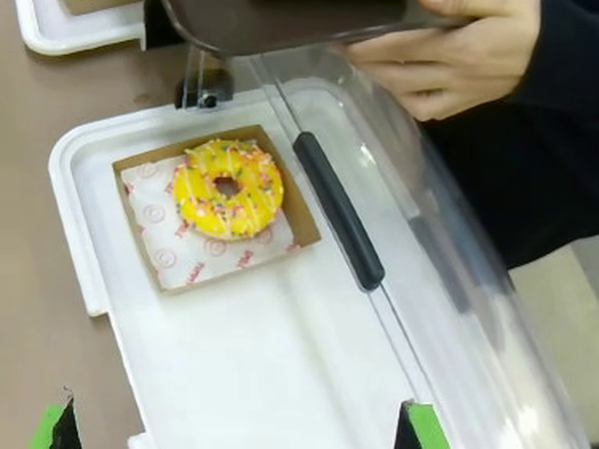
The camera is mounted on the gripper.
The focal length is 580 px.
How far off is pixel (74, 195) from whoever took this picture? (Unit: centimetres) Just the number. 46.2
Tell me the distance from the viewpoint to pixel (265, 95). (Unit: centimetres) Just the number. 56.1
Is pixel (141, 136) less than 20 centimetres away from where the picture was taken? no
What's farther from the viewpoint: pixel (136, 299) or pixel (18, 64)? pixel (18, 64)
What depth does the camera see pixel (240, 34) at? (Unit: centimetres) Just the number. 33.2
What is the distance between the camera and pixel (342, 106)? (Unit: centimetres) Just the number. 58.2
In the actual world, pixel (18, 64) is how far from pixel (265, 95)? (Unit: centimetres) Just the number. 26.8
